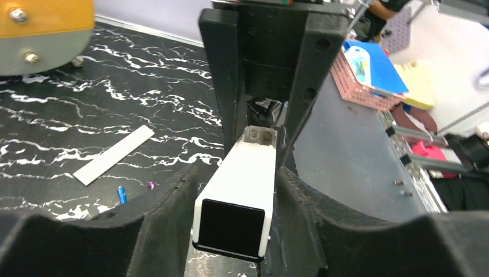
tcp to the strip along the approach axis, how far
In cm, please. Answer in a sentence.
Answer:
Along where the gripper points, the separation between its tips and the strip is 16.7 centimetres.
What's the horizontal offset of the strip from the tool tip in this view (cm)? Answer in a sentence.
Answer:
Compared with the fingertips, the strip sits off to the side by 22.2 centimetres left.
